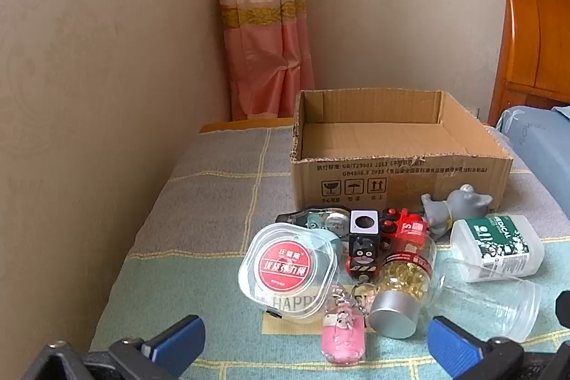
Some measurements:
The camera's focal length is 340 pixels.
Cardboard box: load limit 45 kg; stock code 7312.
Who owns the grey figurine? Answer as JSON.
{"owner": null, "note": "The photo can't show who owns it."}
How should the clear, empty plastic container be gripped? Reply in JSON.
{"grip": "gentle", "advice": "Close the jaws slowly and use light force so the thin plastic isn't crushed."}
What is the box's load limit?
45 kg
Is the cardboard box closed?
No, it's open.
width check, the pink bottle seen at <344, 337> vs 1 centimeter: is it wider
yes
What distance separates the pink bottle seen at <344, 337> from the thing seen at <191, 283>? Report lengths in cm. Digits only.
16.1
